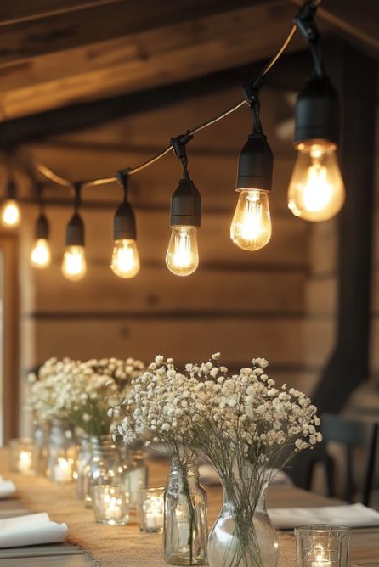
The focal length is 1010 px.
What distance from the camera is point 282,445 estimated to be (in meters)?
2.04

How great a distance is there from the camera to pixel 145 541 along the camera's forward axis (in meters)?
2.42

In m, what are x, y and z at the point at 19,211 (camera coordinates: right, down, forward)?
(-0.85, -0.36, 5.06)

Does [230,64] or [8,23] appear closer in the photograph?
[8,23]

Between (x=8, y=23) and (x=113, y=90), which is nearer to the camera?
(x=8, y=23)

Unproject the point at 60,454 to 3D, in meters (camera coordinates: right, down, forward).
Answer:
(-0.44, 0.58, 3.41)

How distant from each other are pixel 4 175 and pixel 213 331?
4.61 ft

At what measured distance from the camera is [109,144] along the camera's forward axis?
5.38m

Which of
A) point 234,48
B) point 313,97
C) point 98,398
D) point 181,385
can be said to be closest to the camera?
point 313,97

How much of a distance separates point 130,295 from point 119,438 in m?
2.46

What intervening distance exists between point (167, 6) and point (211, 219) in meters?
1.76

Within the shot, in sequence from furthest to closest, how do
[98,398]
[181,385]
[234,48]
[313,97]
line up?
[234,48] → [98,398] → [181,385] → [313,97]

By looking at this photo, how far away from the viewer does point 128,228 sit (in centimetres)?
319

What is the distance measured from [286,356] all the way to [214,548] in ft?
12.3

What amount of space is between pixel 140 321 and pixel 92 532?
290cm

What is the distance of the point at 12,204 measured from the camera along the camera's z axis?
4530 mm

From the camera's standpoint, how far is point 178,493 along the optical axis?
220cm

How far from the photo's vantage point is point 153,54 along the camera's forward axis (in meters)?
4.47

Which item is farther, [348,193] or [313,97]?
[348,193]

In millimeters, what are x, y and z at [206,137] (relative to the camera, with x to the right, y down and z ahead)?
(90, -796, 5529)

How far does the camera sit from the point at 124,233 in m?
3.18

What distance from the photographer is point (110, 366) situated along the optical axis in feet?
10.7

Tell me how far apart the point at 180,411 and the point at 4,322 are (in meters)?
3.51
